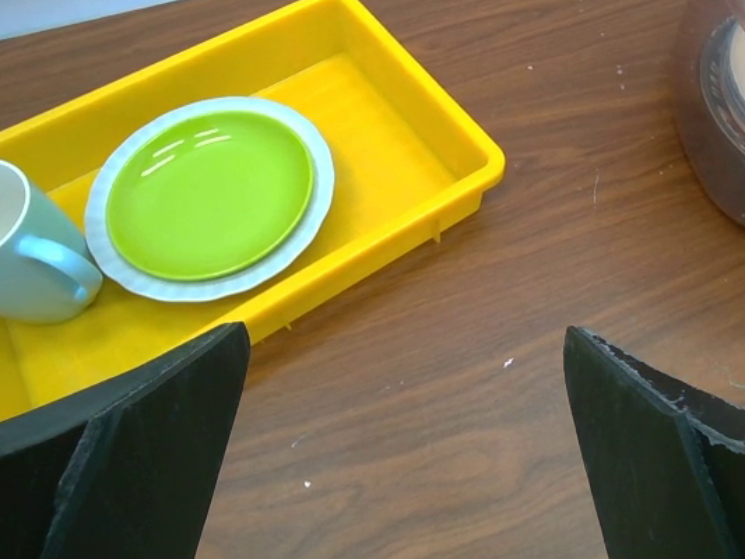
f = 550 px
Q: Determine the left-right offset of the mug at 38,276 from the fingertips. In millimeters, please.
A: left by 233mm
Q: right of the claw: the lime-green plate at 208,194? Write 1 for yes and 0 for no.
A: 0
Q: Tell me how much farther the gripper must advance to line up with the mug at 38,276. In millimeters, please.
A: 129mm
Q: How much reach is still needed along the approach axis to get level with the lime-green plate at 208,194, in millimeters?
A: 220mm
